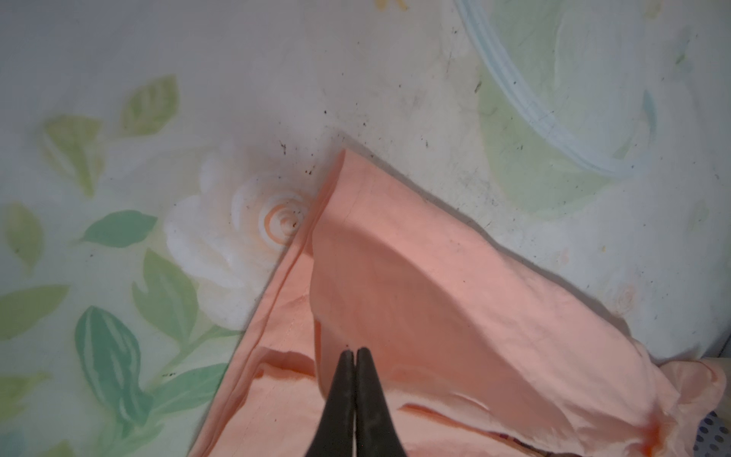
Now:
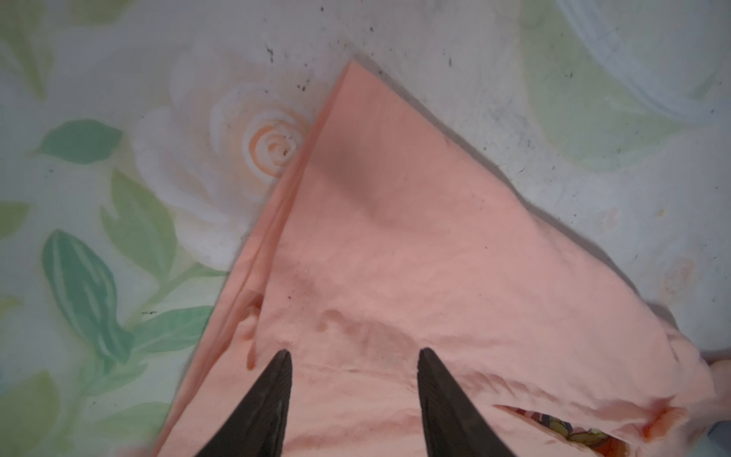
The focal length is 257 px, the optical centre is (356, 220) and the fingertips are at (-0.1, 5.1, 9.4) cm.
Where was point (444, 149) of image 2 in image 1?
[426, 211]
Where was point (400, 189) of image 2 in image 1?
[392, 242]
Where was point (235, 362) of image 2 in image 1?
[247, 415]
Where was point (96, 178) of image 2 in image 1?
[130, 258]
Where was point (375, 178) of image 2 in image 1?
[371, 236]
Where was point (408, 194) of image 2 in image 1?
[399, 245]
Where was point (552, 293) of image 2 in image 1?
[527, 320]
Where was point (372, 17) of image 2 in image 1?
[365, 115]
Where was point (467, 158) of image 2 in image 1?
[445, 213]
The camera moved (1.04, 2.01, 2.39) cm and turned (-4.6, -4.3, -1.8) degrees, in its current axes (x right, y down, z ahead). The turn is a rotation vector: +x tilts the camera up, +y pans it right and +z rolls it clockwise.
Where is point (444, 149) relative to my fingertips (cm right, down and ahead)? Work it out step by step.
Same point in image 1: (426, 211)
Lens distortion: small
Corrected for the turn = (426, 211) rotated by (4.6, 4.3, 1.8) degrees = (448, 192)
Parallax in y = 192 - 149 = 43 px
Pixels from centre = 192 - 220 = -28 px
Depth = (focal length · move down - pixels from centre · move ahead) / parallax = (257 · 2.01 - (-28) · 2.39) / 43 = (516.57 - (-66.92)) / 43 = 583.49 / 43 = 13.6 cm
Right of the camera ≈ 4.7 cm
Down from the camera ≈ -3.5 cm
From the fingertips = (right, down, depth) - fingertips = (4.7, -3.5, 13.6) - (-0.1, 5.1, 9.4) = (4.8, -8.6, 4.2) cm
Would closing now pinch that exact spot? no
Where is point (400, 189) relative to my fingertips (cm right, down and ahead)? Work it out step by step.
Same point in image 1: (392, 242)
Lens distortion: small, but non-square pixels can throw off triangulation
Depth ≈ 14.1 cm
Right of the camera = (x - centre x) · depth / focal length = (400 - 356) · 14.1 / 257 = 2.4 cm
Down from the camera = (y - centre y) · depth / focal length = (189 - 220) · 14.1 / 257 = -1.7 cm
From the fingertips = (right, down, depth) - fingertips = (2.4, -1.7, 14.1) - (-0.1, 5.1, 9.4) = (2.5, -6.8, 4.7) cm
Would closing now pinch that exact spot? no
